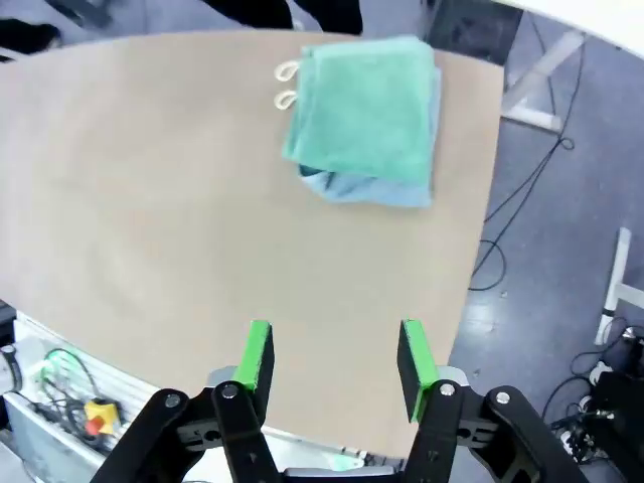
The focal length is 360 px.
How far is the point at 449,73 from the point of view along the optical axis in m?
0.438

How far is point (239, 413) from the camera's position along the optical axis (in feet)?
0.337

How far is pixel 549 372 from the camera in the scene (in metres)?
1.267

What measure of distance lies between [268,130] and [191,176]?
0.445 feet

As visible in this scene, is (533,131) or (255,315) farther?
(533,131)

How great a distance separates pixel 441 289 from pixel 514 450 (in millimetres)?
392

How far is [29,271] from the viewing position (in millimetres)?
611

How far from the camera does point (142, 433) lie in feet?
0.297

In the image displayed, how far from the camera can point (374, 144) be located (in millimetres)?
407

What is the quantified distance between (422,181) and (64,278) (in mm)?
659

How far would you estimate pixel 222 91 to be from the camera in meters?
0.494

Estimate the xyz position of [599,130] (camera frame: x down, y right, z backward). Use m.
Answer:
(-0.491, 1.127, -1.135)

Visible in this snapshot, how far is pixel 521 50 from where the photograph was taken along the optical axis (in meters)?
1.174

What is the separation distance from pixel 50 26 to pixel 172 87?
212.8cm

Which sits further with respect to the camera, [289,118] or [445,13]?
[445,13]

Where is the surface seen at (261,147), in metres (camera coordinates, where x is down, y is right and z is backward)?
(-0.144, -0.088, -0.492)

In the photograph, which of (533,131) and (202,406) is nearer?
(202,406)
